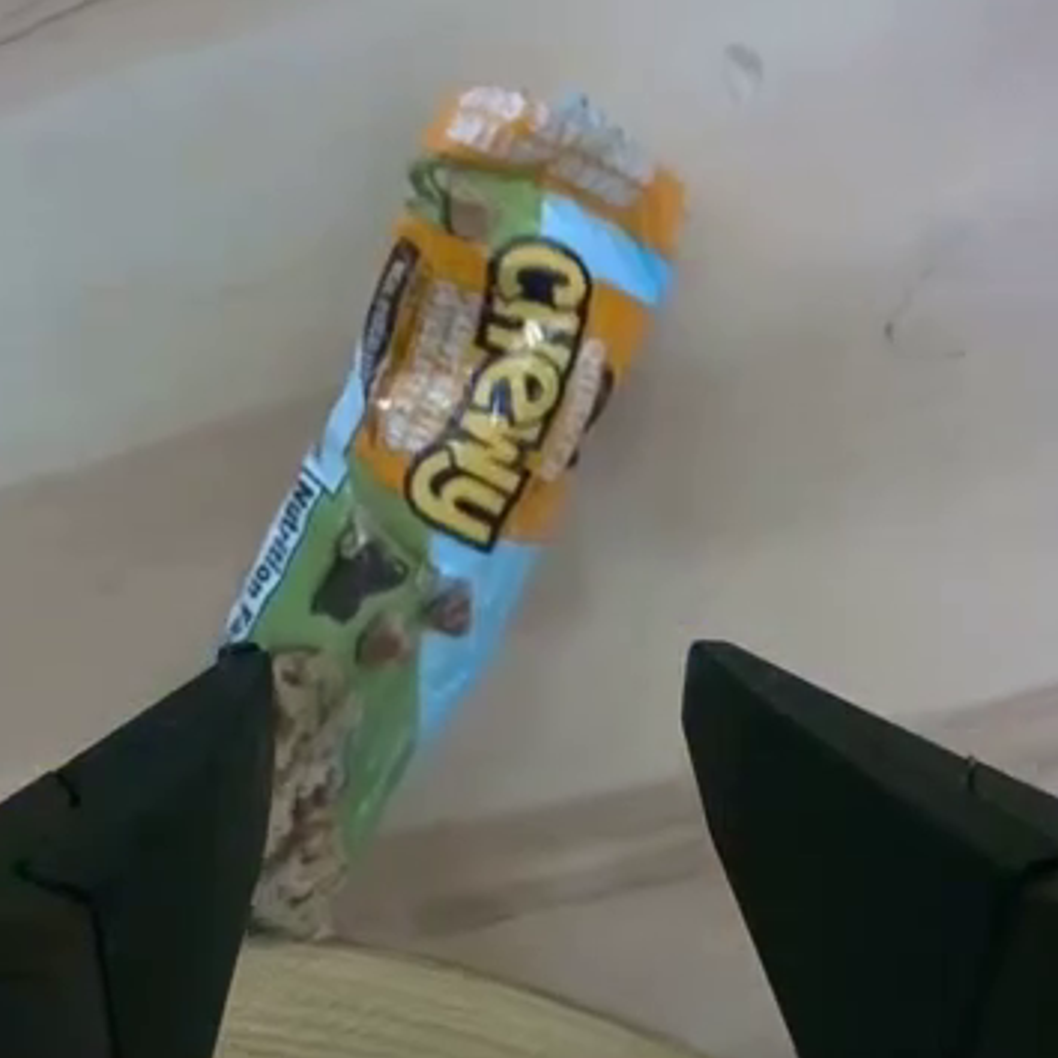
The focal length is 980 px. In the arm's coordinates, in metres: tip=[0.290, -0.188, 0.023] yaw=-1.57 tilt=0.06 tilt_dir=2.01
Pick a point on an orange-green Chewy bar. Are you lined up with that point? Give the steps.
Orange-green Chewy bar: pixel (461, 476)
Where the gripper would land: (500, 660)
Error right in the picture ≈ -0.005 m
Error up in the picture ≈ 0.023 m
Picture right, in the arm's axes = (cos(yaw), sin(yaw)) = (cos(-1.57), sin(-1.57)) = (0.001, -1.000)
Picture up, in the arm's axes = (-sin(yaw), cos(yaw)) = (1.000, 0.001)
Move = error right × picture right + error up × picture up = -0.005 × (0.001, -1.000) + 0.023 × (1.000, 0.001) = (0.023, 0.005) m
Target = tip + move = (0.290, -0.188) + (0.023, 0.005) = (0.313, -0.183) m
Distance to move = √(0.023² + 0.005²) = 0.024 m
Lined up (within 0.02 m)? 0.024 ≥ 0.02, so no
